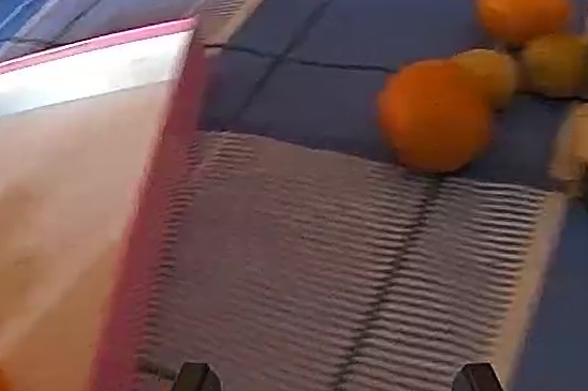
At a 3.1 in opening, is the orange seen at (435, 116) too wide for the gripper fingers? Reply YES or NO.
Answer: NO
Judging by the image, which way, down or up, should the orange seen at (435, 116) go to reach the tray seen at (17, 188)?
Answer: down
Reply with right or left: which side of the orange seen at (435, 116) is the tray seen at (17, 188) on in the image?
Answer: left
